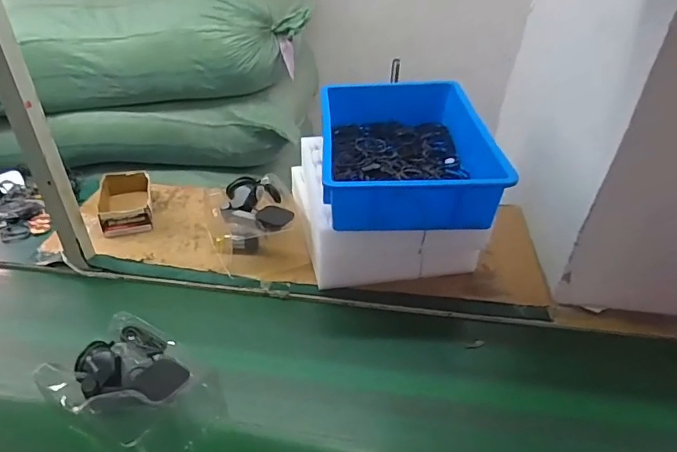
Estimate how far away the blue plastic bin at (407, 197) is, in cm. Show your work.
Endpoints: (322, 173), (517, 173)
Physical span ≈ 34.7 cm
Span in pixels = 517 - 322 = 195 px
Focal length ≈ 470 px
Distance = focal length · physical span / span in pixels = 470 · 34.7 / 195 = 83.6 cm
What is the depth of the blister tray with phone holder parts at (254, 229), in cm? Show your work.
Endpoints: (257, 177), (258, 280)
Physical span ≈ 19.5 cm
Span in pixels = √((258 - 257)² + (280 - 177)²) = 103 px
Distance = focal length · physical span / span in pixels = 470 · 19.5 / 103 = 89.0 cm
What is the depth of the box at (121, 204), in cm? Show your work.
Endpoints: (123, 172), (123, 235)
Physical span ≈ 13.5 cm
Span in pixels = 235 - 172 = 63 px
Distance = focal length · physical span / span in pixels = 470 · 13.5 / 63 = 100.7 cm
